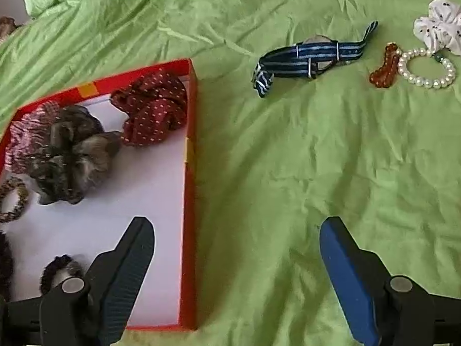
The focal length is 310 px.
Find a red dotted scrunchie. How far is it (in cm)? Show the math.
Location: (152, 106)
Edges: (126, 115), (187, 96)
Size in the image = √((187 − 126)² + (115 − 96)²) = 64 px
Actual size ≈ 6.3 cm
Depth = focal length × actual size / size in the image = 310 × 6.3 / 64 = 30.5 cm
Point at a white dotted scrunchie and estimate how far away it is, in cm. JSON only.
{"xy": [449, 30], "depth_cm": 25.9}
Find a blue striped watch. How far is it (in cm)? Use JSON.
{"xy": [309, 58], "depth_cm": 30.7}
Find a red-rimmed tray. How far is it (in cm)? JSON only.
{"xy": [189, 187], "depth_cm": 23.2}
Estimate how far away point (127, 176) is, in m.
0.267
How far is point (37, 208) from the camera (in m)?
0.264
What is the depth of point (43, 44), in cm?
47.0
